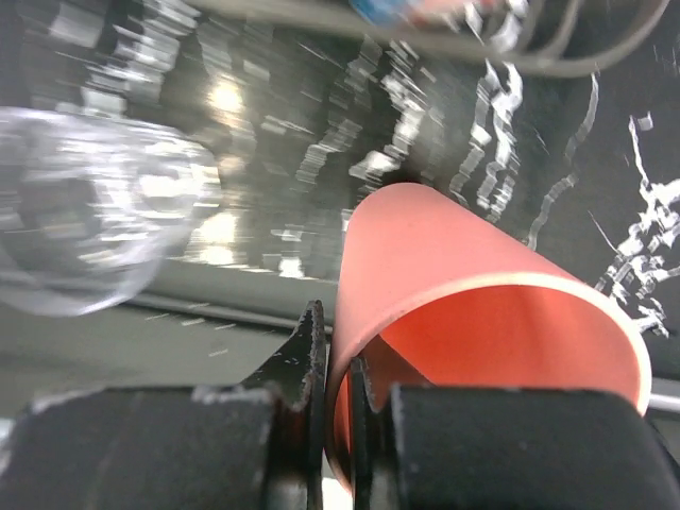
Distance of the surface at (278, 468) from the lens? 53 millimeters
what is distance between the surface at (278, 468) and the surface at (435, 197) 170 millimeters
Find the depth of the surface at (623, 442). 31 millimeters
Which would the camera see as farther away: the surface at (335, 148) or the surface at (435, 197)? the surface at (335, 148)
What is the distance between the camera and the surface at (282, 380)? 81 millimeters
